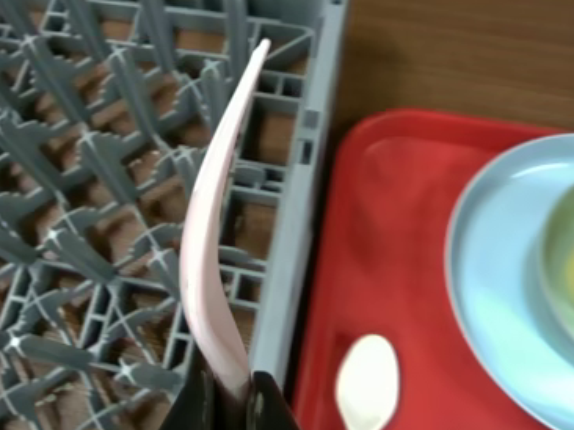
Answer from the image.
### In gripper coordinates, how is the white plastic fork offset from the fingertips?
0.2 inches to the left / 0.7 inches up / 0.2 inches forward

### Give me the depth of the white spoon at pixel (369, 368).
11.3 inches

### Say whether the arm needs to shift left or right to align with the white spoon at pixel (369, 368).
right

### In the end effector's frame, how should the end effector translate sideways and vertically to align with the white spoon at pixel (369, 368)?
3.0 inches to the right / 5.1 inches down

